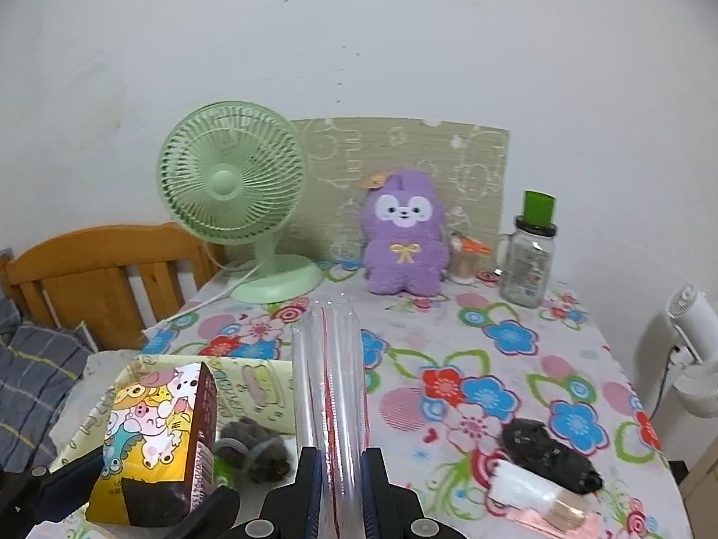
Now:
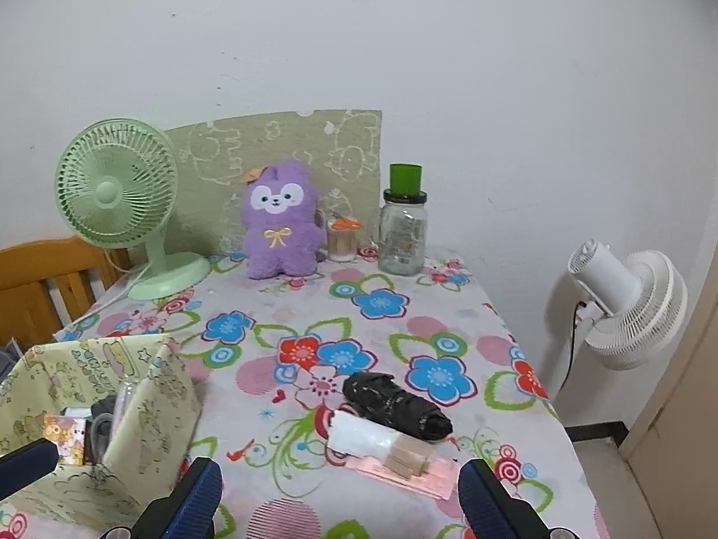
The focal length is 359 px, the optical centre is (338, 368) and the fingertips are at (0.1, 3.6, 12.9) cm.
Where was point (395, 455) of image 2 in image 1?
[556, 510]
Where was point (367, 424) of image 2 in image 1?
[528, 474]
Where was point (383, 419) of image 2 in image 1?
[540, 470]
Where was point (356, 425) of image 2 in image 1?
[519, 476]
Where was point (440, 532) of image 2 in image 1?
out of view
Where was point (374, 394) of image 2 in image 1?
[535, 445]
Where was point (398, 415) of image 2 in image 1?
[556, 468]
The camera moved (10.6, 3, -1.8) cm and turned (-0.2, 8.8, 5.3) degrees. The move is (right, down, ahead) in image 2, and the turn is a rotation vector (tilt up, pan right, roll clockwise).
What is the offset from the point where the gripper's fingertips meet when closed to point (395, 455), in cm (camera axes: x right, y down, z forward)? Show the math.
Match in image 1: (556, 510)
Lens distortion: too large to triangulate
Estimated depth ≈ 28.5 cm
Right of the camera ≈ 4.6 cm
Down from the camera ≈ 7.1 cm
From the fingertips = (right, down, depth) - fingertips = (4.6, 7.1, 28.5) - (0.1, 3.6, 12.9) = (4.5, 3.5, 15.6) cm
Is that point where the fingertips would close? no
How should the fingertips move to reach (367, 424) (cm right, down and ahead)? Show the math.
Match in image 1: (528, 474)
Lens distortion: too large to triangulate
Estimated depth ≈ 30.6 cm
Right of the camera = (x - centre x) * depth / focal length = (367 - 338) * 30.6 / 359 = 2.5 cm
Down from the camera = (y - centre y) * depth / focal length = (424 - 368) * 30.6 / 359 = 4.8 cm
From the fingertips = (right, down, depth) - fingertips = (2.5, 4.8, 30.6) - (0.1, 3.6, 12.9) = (2.4, 1.2, 17.7) cm
Is that point where the fingertips would close? no
